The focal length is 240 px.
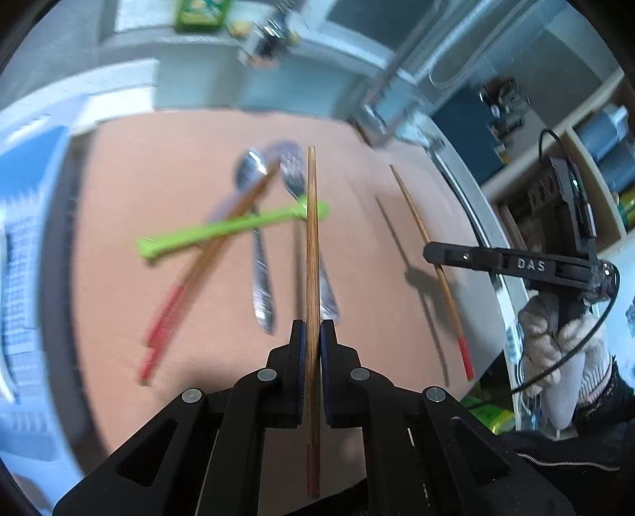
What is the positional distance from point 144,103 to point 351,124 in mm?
339

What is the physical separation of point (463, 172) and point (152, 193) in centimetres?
66.3

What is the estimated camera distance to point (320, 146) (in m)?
0.287

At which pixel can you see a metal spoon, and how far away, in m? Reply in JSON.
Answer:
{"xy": [260, 278], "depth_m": 0.187}

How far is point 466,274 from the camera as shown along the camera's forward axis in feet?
1.044

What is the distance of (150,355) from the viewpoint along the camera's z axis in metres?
0.132

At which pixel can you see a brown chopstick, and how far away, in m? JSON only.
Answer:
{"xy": [312, 246], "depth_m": 0.133}

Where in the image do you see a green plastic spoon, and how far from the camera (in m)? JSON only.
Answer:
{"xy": [222, 232], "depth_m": 0.184}

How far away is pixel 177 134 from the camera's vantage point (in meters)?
0.212

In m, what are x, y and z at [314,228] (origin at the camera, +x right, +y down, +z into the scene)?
(0.000, -0.021, 0.138)

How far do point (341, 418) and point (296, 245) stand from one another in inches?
6.46

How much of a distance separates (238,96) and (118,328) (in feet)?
1.112

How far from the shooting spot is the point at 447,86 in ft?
1.592

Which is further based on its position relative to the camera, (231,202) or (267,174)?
(267,174)

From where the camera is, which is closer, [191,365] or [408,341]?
[191,365]

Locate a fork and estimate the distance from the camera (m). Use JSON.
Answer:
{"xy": [291, 174], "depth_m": 0.243}

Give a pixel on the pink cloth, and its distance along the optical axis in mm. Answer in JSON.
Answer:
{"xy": [127, 301], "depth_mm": 139}

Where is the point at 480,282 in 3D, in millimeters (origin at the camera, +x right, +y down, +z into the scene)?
(273, 30, 333)

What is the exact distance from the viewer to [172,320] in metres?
0.148

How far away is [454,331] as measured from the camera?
255 mm

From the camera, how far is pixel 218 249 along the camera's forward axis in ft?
0.596

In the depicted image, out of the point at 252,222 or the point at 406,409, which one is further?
the point at 252,222
